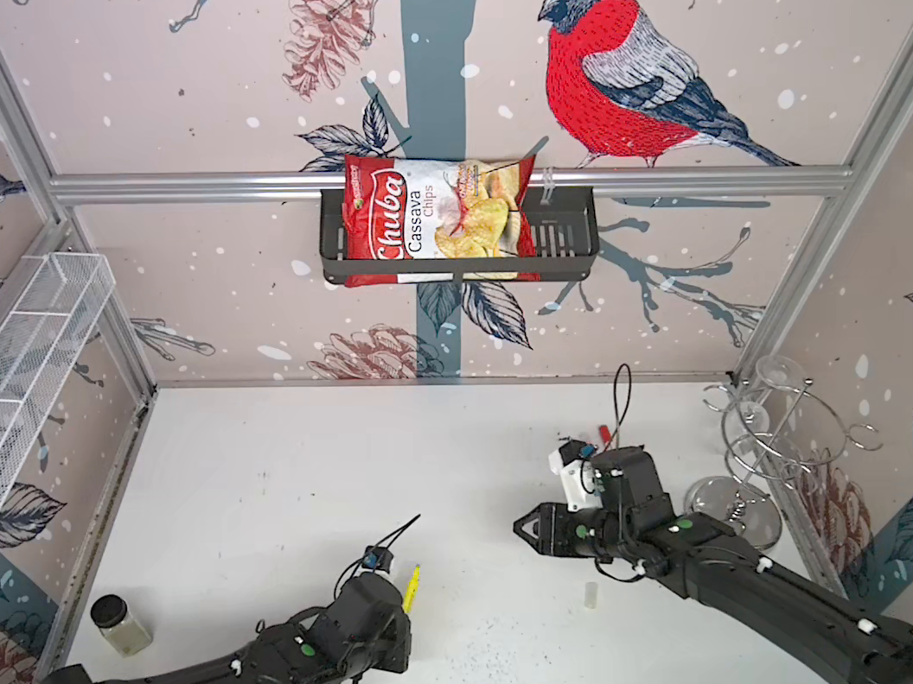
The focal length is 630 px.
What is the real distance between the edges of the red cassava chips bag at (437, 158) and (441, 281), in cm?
16.5
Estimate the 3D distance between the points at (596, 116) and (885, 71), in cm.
37.9
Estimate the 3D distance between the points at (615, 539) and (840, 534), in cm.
53.0
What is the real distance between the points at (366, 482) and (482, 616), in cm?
30.3
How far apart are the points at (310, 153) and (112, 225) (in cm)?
35.2
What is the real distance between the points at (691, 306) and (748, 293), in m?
0.095
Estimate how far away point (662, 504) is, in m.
0.681
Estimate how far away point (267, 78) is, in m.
0.868
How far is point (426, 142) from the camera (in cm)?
93.4
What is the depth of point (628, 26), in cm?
82.1
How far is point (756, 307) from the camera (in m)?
1.147
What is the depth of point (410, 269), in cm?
90.8
